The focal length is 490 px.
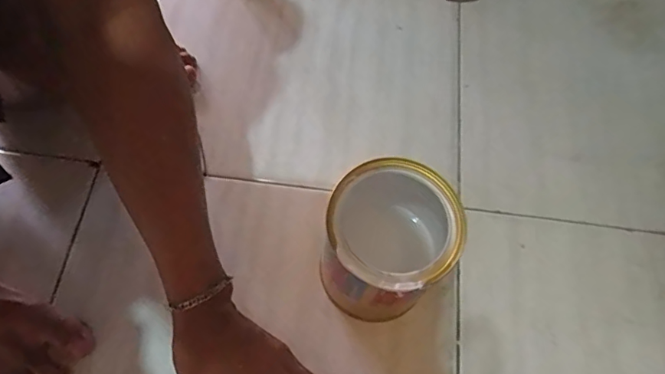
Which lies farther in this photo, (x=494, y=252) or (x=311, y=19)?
(x=311, y=19)

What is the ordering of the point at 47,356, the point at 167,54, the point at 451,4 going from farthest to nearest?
1. the point at 451,4
2. the point at 47,356
3. the point at 167,54

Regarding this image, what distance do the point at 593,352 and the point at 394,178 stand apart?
0.268 m

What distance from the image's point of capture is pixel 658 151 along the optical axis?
0.574 metres

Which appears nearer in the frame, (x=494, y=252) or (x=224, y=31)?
(x=494, y=252)

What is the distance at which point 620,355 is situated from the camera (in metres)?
0.485

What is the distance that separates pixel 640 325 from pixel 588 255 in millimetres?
83

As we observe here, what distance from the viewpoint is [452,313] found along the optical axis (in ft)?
1.597

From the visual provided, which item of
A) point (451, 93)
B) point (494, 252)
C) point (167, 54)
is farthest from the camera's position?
point (451, 93)

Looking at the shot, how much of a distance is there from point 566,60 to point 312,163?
1.257 ft

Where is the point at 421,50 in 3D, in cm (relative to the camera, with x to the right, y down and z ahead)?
(11.3, -17.2, 61.8)

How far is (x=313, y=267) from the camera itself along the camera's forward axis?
0.503 metres

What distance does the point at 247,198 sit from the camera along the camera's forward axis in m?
0.530

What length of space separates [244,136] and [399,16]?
0.881 feet

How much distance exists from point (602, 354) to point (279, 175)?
1.240 feet

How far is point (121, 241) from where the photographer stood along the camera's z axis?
1.661 ft

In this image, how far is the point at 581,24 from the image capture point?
0.669 m

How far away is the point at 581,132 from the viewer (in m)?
0.582

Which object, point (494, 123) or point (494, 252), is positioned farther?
point (494, 123)

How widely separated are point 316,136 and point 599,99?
357mm

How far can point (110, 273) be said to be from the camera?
0.496m

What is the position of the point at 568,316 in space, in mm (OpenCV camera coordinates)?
(240, 132, 496)

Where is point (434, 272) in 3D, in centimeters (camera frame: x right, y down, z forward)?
(7.7, 6.5, 37.0)
